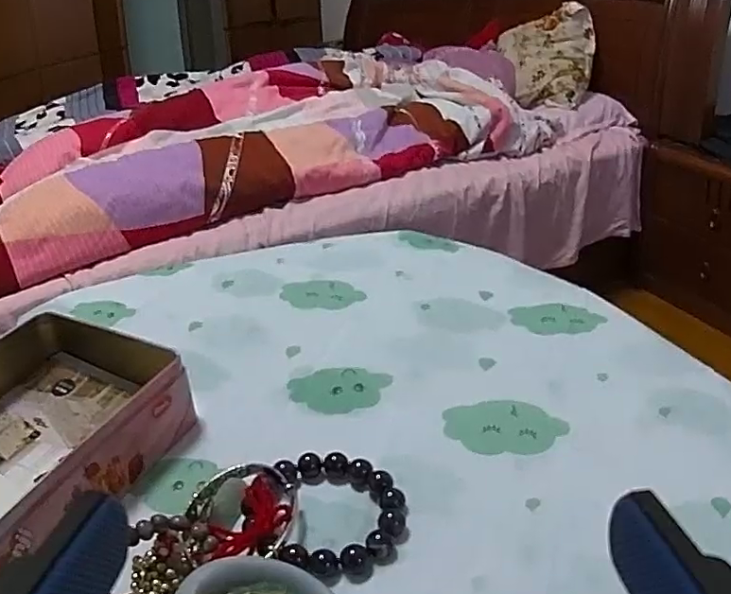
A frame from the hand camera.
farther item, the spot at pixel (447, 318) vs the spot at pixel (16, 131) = The spot at pixel (16, 131).
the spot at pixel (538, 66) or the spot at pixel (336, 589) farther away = The spot at pixel (538, 66).
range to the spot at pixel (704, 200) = 4ft.
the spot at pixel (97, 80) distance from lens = 10ft.
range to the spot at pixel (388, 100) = 5ft.
